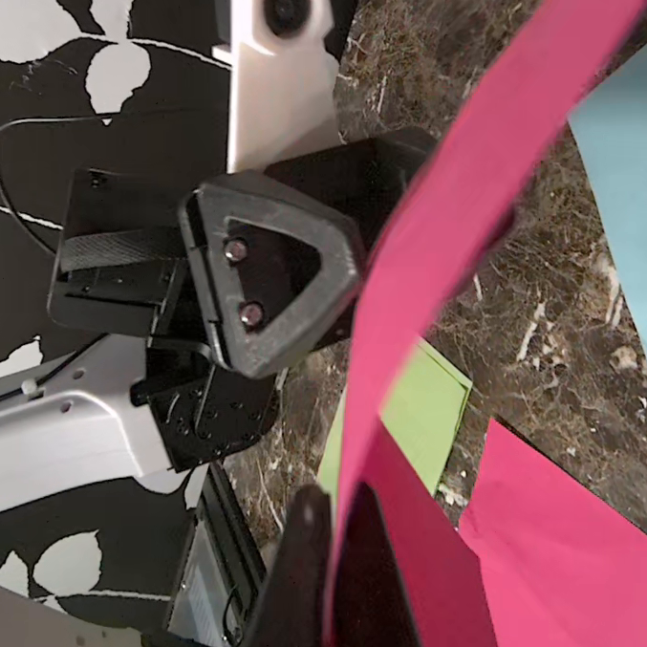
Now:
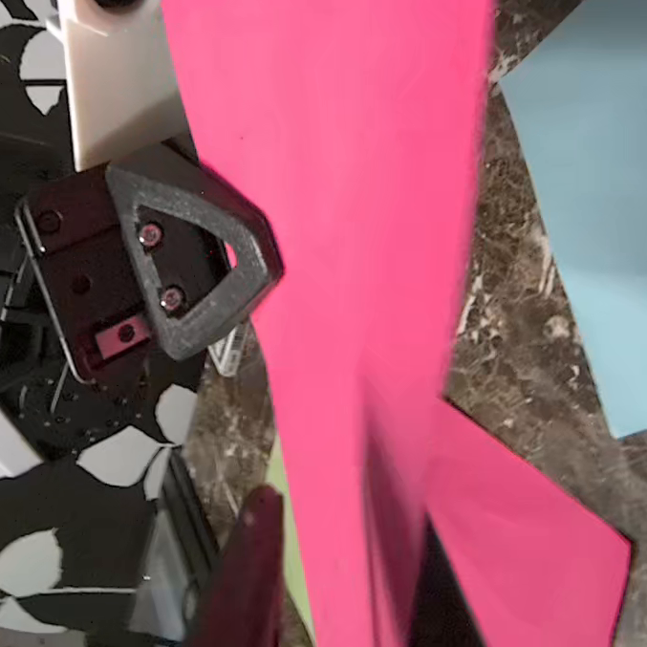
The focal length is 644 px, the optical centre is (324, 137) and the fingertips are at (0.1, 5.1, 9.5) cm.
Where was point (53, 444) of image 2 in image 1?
[184, 452]
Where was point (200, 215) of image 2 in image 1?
[294, 227]
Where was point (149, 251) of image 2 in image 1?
[235, 266]
